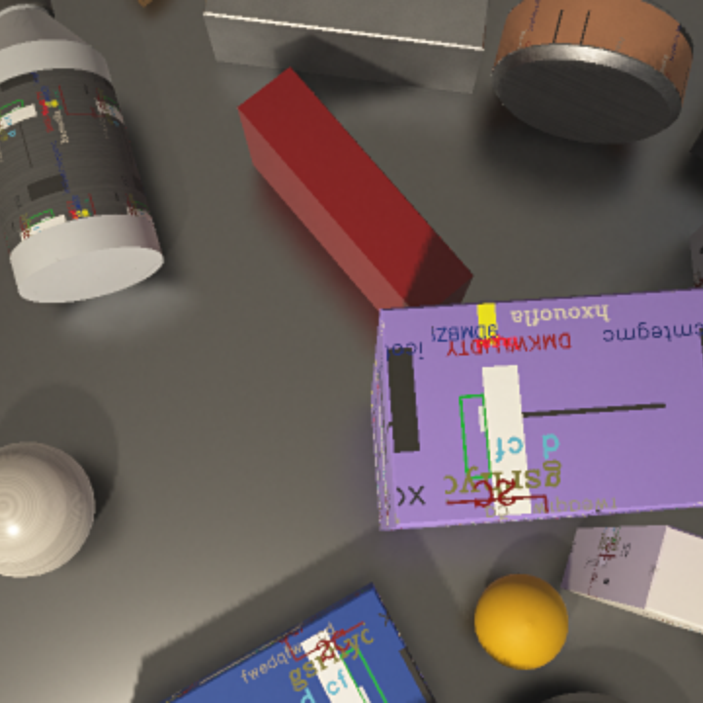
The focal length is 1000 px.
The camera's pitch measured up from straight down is 10°.
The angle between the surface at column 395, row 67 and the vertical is 0°.
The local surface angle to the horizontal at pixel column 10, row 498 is 9°.
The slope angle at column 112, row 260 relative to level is 90°.
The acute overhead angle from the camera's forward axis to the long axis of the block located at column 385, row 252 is 38°.
